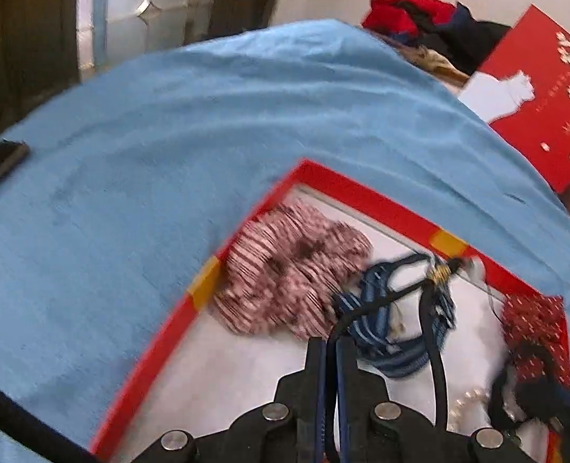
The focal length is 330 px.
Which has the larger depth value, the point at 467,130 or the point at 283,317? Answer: point at 467,130
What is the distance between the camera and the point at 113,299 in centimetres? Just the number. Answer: 15.9
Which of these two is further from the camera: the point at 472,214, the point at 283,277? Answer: point at 472,214
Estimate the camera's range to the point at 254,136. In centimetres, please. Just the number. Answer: 26.7
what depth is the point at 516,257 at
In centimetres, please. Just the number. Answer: 26.7
